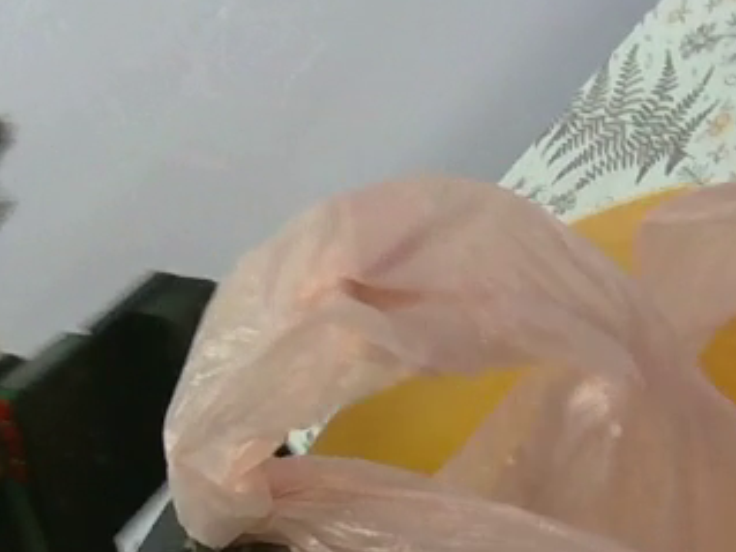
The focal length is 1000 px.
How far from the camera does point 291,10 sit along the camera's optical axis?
0.657 m

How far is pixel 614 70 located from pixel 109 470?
540 millimetres

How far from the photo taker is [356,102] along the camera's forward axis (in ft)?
2.296

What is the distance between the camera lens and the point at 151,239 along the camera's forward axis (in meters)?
0.697

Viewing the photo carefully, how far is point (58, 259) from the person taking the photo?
0.683 m

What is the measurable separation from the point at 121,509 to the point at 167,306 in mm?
47

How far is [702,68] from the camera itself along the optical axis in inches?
24.51

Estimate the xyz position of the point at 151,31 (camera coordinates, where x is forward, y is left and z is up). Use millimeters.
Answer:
(633, 138, 153)

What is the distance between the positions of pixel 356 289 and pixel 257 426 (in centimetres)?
2.3

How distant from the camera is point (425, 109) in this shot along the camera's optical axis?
0.719 m

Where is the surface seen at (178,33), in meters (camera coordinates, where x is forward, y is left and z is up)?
(0.640, 0.122, 0.153)

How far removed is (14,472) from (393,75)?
1.782 feet

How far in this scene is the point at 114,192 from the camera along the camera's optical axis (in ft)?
2.208

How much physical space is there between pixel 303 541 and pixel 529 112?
65.3 centimetres

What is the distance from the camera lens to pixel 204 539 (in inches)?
4.33

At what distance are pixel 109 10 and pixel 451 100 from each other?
0.242 m

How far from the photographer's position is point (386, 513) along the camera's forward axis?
124 mm

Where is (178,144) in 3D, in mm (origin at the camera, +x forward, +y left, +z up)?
(673, 129, 88)
